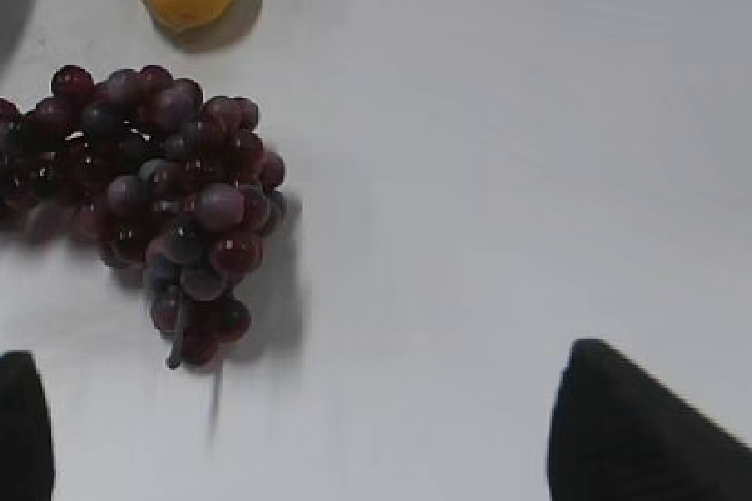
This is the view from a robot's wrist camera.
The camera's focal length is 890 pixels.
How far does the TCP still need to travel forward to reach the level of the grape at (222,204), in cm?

About 19.8 cm along the axis.

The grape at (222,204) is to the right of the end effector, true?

no

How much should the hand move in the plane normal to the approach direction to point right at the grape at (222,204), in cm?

You'd move 2.7 cm to the left and 4.9 cm down.

